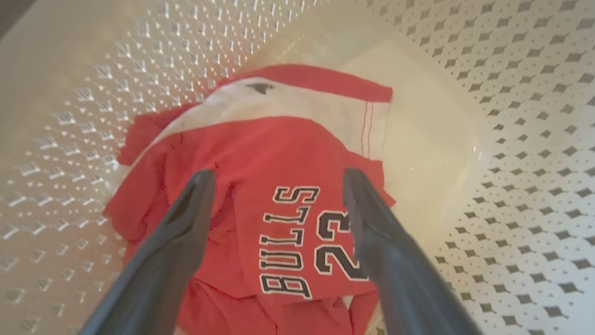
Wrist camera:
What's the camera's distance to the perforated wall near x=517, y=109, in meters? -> 0.216
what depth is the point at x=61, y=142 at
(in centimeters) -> 14.2
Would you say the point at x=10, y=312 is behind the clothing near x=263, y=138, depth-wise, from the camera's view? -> no
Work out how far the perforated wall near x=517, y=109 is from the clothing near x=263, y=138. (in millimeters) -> 170
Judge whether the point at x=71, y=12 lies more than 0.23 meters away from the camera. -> no
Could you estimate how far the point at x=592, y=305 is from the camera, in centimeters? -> 13.4
